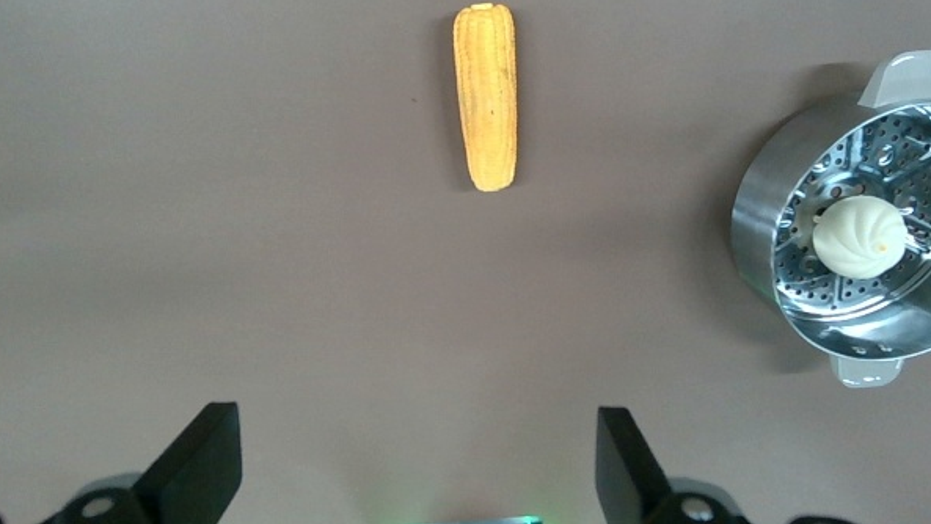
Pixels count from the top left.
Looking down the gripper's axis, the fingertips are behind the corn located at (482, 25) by 0.33 metres.
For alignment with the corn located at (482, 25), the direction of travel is right.
